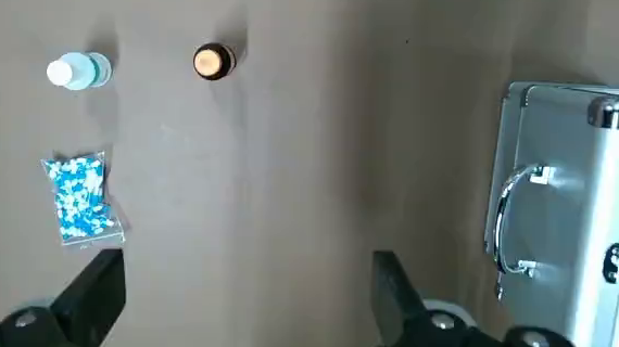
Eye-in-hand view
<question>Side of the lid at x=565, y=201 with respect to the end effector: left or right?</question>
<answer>Right</answer>
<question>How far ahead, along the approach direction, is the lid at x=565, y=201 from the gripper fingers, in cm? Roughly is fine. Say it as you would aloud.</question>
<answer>Twenty-one centimetres</answer>
